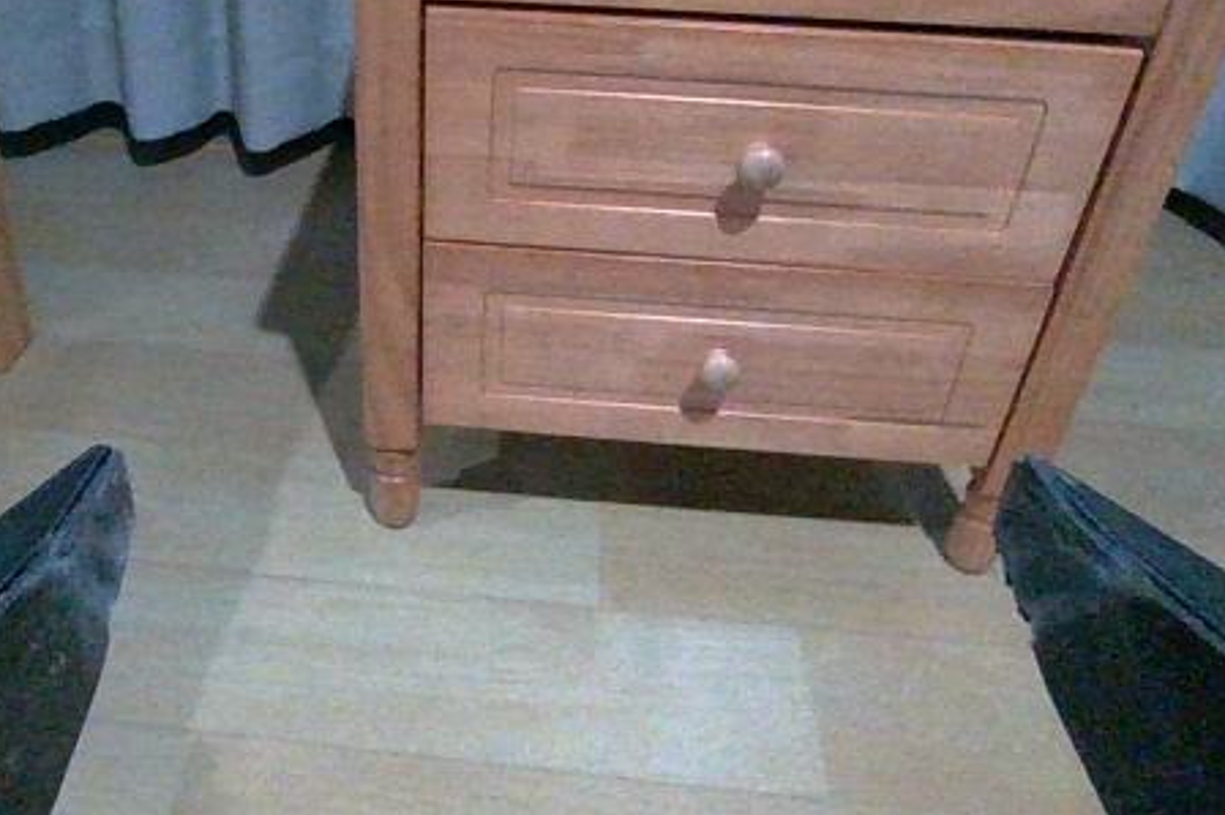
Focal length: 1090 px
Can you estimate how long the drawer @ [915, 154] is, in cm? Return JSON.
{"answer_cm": 34.9}

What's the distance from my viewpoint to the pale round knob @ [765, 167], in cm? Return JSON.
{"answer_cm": 57.2}

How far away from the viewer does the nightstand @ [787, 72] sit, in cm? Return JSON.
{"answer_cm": 54.8}

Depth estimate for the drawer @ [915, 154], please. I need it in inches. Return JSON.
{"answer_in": 22.2}

